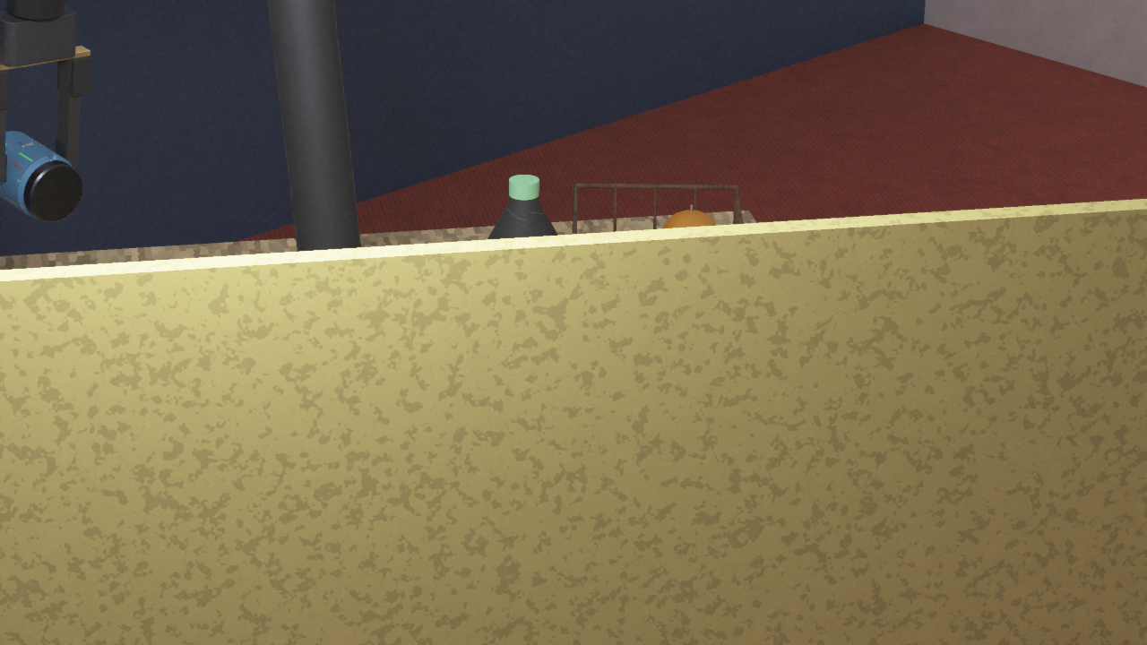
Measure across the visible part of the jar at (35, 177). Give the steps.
Actual size ≈ 6.9 cm
Edge pixels: (17, 208), (52, 151)
Size in pixels = sqrt((52 - 17)^2 + (208 - 151)^2) = 67 px
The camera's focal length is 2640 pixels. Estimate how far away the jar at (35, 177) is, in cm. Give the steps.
Depth = focal length * actual size / size in pixels = 2640 * 6.9 / 67 = 271.9 cm
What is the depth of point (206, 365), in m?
1.850
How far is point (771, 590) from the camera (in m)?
2.012
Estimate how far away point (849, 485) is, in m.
1.987
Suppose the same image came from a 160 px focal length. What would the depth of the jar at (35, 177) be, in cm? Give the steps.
Depth = focal length * actual size / size in pixels = 160 * 6.9 / 67 = 16.5 cm
